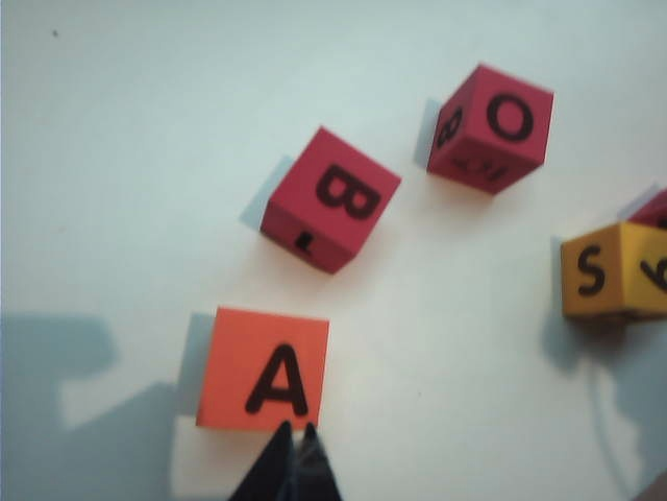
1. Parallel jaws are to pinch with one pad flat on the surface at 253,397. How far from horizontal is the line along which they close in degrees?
89 degrees
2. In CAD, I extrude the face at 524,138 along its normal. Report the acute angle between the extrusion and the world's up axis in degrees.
1 degree
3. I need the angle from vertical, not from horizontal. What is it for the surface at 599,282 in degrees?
2 degrees
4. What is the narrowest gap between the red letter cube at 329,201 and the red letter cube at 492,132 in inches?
2 inches
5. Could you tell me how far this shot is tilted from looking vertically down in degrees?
19 degrees
